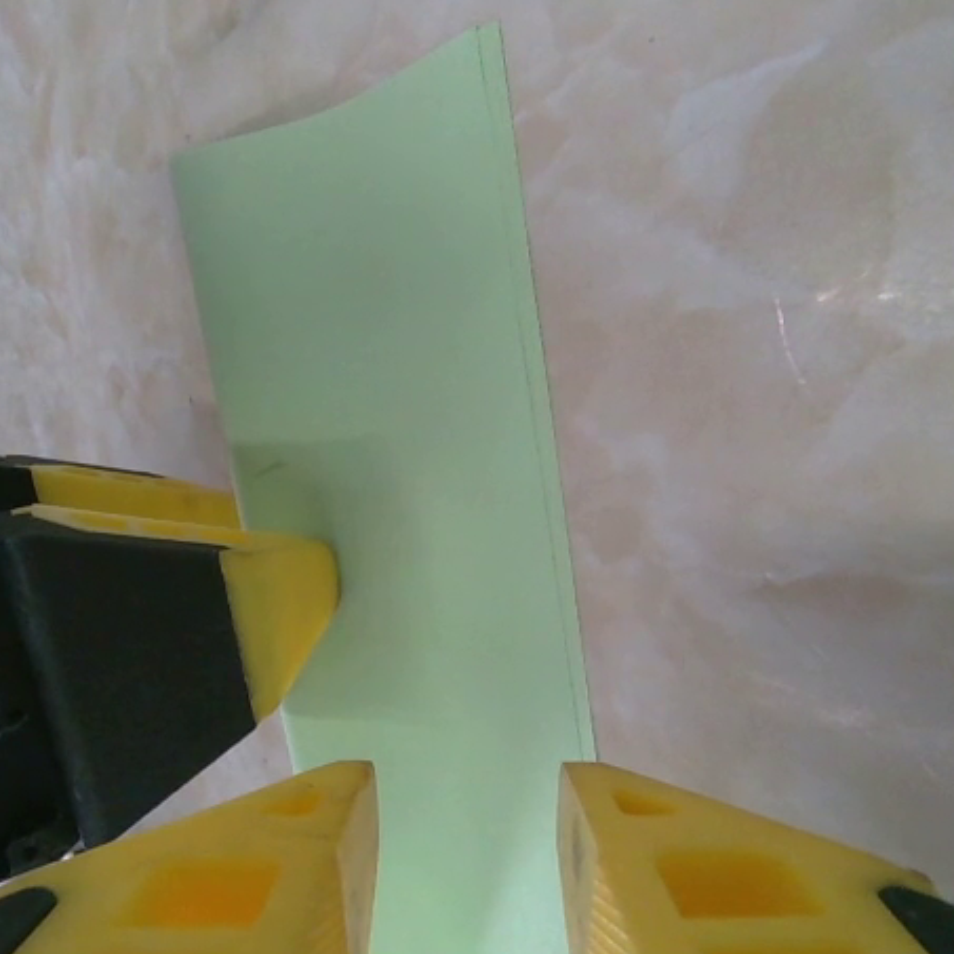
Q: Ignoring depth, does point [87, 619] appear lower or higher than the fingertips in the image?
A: Higher
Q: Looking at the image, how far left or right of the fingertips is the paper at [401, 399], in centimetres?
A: Left by 1.3 centimetres
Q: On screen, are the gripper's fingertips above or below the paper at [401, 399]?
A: Below
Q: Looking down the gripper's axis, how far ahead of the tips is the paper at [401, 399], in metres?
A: ~0.092 metres
